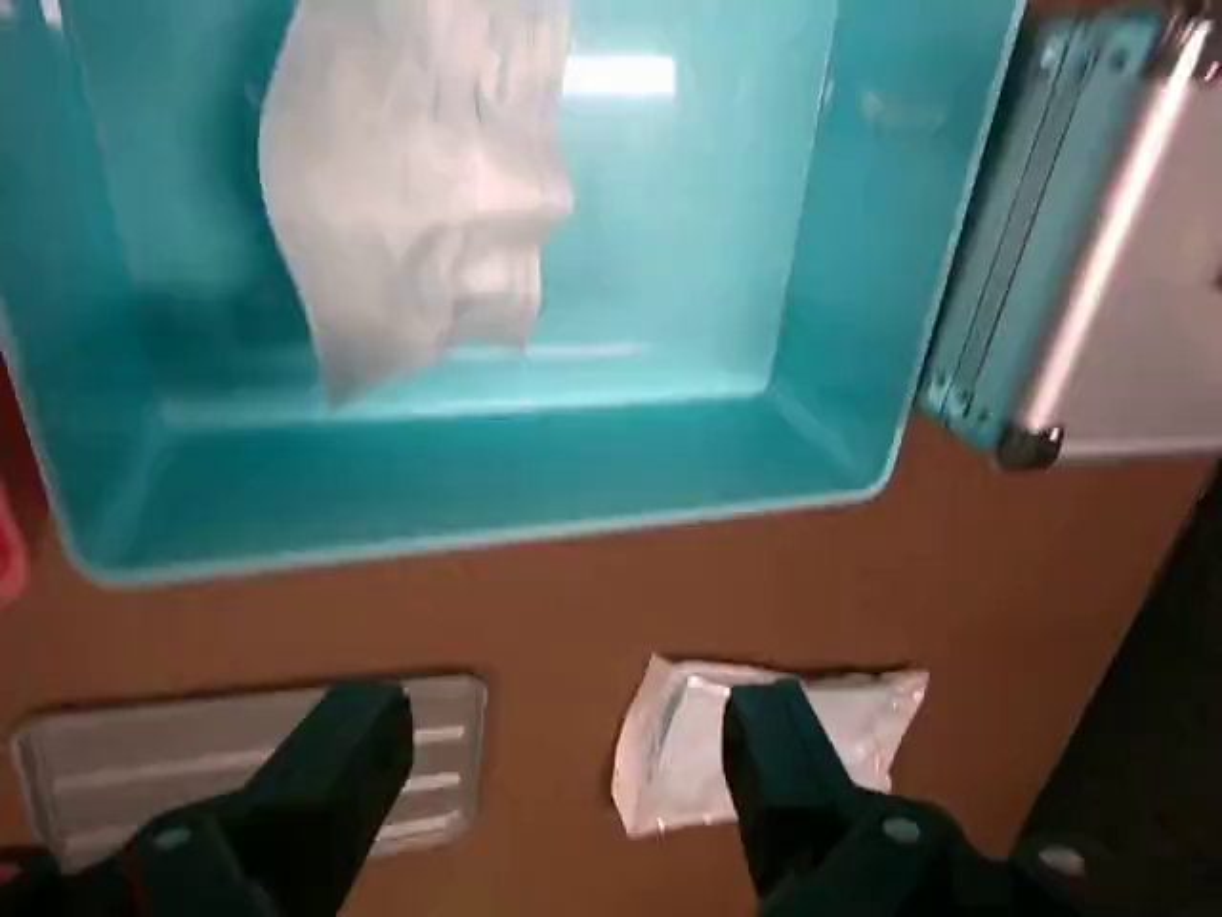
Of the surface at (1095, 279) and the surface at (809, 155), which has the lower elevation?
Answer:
The surface at (809, 155)
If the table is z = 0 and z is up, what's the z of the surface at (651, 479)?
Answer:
7.3 cm
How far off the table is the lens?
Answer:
33.6 cm
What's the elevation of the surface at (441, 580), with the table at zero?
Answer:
0.0 cm
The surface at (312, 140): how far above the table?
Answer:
5.9 cm
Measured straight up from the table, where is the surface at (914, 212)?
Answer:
7.9 cm
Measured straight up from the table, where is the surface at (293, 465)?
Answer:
3.6 cm
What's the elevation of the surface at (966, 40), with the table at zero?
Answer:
8.5 cm
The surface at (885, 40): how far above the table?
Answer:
3.9 cm
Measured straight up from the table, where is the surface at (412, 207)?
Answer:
4.0 cm
